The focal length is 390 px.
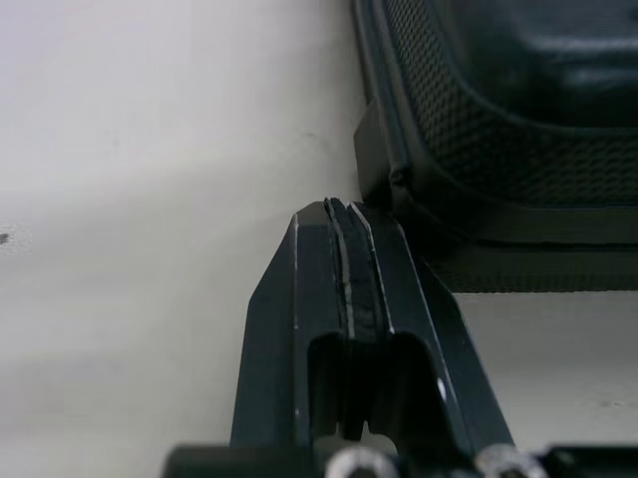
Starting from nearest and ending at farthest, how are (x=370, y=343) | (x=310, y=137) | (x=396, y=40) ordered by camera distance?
1. (x=370, y=343)
2. (x=396, y=40)
3. (x=310, y=137)

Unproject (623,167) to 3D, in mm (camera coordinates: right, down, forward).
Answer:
(55, -13, 70)

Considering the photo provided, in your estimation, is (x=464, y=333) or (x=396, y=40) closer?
(x=464, y=333)

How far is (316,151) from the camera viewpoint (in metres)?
0.12

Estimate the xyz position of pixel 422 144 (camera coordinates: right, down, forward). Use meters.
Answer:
(0.017, -0.016, 0.066)

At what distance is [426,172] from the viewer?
0.07 metres

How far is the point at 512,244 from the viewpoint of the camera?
0.07 m

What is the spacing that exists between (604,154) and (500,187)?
23 millimetres

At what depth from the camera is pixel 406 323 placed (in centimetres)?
5.6

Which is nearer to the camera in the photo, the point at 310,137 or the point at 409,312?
the point at 409,312

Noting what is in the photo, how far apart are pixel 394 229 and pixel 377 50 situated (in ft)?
0.15

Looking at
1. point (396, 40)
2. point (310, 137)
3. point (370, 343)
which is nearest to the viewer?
point (370, 343)

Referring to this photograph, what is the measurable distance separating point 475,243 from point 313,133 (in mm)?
64

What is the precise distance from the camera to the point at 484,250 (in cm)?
7.3

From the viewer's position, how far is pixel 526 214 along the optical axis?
0.07 m

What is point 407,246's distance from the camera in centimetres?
6.8

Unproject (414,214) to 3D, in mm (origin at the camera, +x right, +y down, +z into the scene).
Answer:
(17, -4, 72)

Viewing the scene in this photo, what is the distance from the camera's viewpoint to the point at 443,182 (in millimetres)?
63

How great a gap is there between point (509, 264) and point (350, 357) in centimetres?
4.1

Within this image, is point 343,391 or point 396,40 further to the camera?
point 396,40

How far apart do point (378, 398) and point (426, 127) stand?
0.148 ft

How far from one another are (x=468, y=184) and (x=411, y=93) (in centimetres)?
2.2

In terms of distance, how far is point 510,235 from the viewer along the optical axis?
0.225 feet
